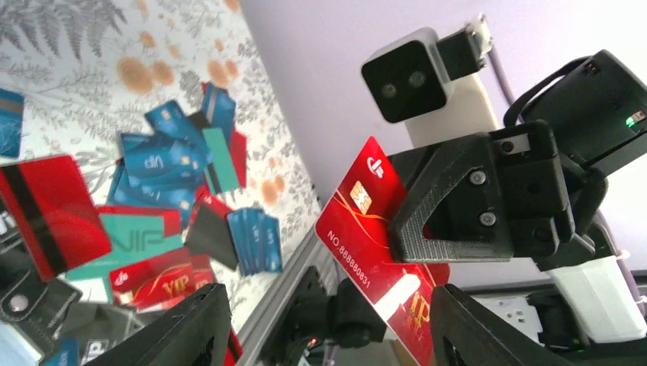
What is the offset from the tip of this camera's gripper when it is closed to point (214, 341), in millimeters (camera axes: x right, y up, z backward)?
(-32, -9, 6)

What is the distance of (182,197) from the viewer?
1.215ft

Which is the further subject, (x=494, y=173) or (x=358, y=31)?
(x=358, y=31)

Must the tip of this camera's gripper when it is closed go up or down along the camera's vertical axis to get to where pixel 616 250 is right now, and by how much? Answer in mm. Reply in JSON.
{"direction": "down", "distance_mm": 25}

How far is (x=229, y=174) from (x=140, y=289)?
0.187m

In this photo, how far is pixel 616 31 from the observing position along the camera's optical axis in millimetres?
506

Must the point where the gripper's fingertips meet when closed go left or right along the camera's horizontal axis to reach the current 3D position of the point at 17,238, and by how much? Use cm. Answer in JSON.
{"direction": "left", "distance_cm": 21.9}

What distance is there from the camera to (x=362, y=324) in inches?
16.97

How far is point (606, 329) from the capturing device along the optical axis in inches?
13.89

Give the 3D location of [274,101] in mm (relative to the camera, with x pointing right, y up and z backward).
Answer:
(-95, 150, -617)

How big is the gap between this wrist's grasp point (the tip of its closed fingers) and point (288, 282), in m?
0.437

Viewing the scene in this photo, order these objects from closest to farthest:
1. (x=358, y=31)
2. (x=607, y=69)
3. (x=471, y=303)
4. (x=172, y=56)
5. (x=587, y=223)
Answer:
(x=471, y=303) < (x=607, y=69) < (x=587, y=223) < (x=172, y=56) < (x=358, y=31)

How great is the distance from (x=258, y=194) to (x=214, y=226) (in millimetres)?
113

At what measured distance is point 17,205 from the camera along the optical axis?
0.771 feet

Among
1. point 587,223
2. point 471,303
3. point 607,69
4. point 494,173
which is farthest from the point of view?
point 587,223

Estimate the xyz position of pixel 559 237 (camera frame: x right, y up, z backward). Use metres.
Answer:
(0.119, -0.028, -0.166)

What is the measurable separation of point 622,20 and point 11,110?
29.90 inches

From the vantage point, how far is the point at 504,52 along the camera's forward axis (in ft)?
1.837

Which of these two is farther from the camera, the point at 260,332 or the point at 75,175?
the point at 260,332

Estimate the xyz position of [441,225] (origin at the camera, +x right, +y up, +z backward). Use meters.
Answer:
(0.062, -0.023, -0.176)

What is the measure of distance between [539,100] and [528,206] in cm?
10.1

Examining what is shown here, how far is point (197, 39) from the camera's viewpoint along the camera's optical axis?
0.460m

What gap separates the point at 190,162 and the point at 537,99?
349 millimetres

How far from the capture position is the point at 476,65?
172mm

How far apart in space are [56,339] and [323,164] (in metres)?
0.559

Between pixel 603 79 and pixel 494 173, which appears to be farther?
pixel 603 79

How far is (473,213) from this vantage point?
16.6 cm
